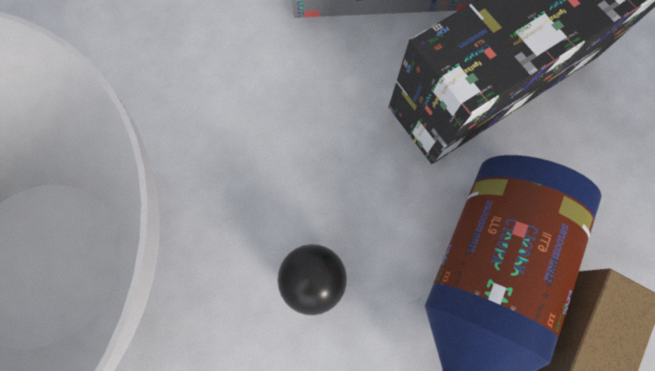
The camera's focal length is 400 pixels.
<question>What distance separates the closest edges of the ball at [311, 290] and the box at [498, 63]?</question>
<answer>0.095 m</answer>
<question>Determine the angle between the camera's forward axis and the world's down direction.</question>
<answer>15°</answer>
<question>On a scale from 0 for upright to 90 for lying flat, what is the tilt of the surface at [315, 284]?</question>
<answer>78°</answer>
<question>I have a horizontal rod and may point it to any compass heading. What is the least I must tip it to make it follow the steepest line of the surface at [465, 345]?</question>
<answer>48°</answer>
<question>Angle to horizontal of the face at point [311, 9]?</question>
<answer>90°</answer>
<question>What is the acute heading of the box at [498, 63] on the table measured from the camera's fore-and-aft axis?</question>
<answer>59°</answer>
